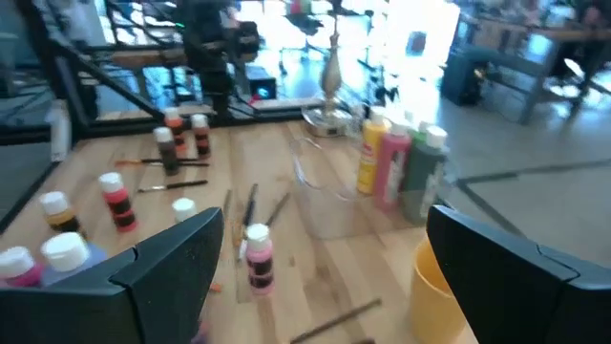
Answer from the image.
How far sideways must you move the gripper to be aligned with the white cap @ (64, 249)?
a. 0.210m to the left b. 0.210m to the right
a
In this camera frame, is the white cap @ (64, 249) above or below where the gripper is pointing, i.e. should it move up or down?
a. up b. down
b
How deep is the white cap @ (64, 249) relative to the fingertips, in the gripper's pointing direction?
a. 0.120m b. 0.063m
a
